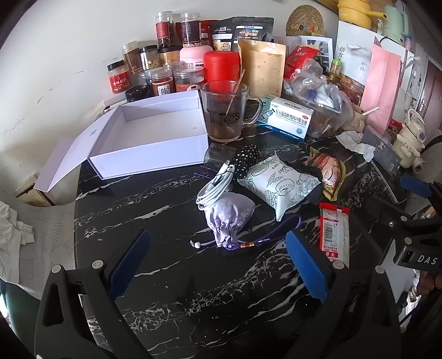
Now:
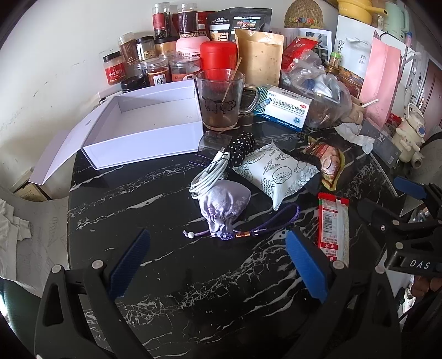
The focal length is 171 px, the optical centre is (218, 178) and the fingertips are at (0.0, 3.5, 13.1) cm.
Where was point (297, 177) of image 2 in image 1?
[300, 189]
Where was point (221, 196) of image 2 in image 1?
[226, 209]
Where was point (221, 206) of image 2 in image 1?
[226, 218]
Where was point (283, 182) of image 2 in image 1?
[286, 194]
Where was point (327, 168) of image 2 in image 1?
[328, 179]
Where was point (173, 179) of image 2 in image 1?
[180, 191]
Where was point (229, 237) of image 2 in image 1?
[234, 247]
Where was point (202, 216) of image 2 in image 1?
[208, 227]
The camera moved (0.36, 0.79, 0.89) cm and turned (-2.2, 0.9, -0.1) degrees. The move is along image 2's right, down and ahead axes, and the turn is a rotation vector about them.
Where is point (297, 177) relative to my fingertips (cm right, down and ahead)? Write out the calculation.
Match in image 1: (300, 189)
Lens distortion: small
With the camera's turn undone = (300, 189) rotated by (2.2, -0.9, 0.1) degrees = (297, 183)
Shift in y = 183 - 177 = 6 px, too small to triangulate
Depth ~ 20.2 cm
Right of the camera ~ 10.2 cm
Down from the camera ~ -0.1 cm
From the fingertips = (right, down, depth) - fingertips = (10.2, -0.1, 20.2) - (0.0, 3.5, 13.1) = (10.2, -3.6, 7.1) cm
If I closed now, would that point be between the fingertips? no
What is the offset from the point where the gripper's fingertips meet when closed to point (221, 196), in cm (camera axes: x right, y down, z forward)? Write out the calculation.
Match in image 1: (226, 209)
Lens distortion: small
With the camera's turn undone = (226, 209) rotated by (2.2, -0.9, 0.1) degrees = (223, 202)
Shift in y = 202 - 196 = 6 px, too small to triangulate
Depth ~ 19.3 cm
Right of the camera = (x - centre x) * depth / focal length = (221 - 218) * 19.3 / 171 = 0.3 cm
Down from the camera = (y - centre y) * depth / focal length = (196 - 178) * 19.3 / 171 = 2.0 cm
From the fingertips = (right, down, depth) - fingertips = (0.3, 2.0, 19.3) - (0.0, 3.5, 13.1) = (0.3, -1.5, 6.2) cm
If I closed now, would that point be between the fingertips? no
